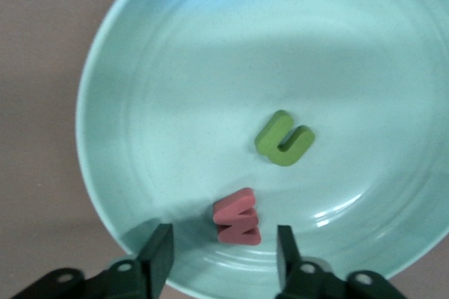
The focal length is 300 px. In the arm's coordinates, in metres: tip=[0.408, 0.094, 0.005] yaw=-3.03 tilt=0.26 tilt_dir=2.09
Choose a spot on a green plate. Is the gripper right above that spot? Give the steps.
Green plate: pixel (150, 75)
Where the gripper would land: (226, 236)
Error right in the picture ≈ -0.030 m
Error up in the picture ≈ 0.091 m
Picture right, in the arm's axes = (cos(yaw), sin(yaw)) = (cos(-3.03), sin(-3.03)) = (-0.994, -0.111)
Picture up, in the arm's axes = (-sin(yaw), cos(yaw)) = (0.111, -0.994)
Move = error right × picture right + error up × picture up = -0.030 × (-0.994, -0.111) + 0.091 × (0.111, -0.994) = (0.040, -0.087) m
Target = tip + move = (0.408, 0.094) + (0.040, -0.087) = (0.448, 0.007) m
Length of the move = √(0.040² + (-0.087)²) = 0.096 m
Lined up (within 0.02 m)? 0.096 ≥ 0.02, so no
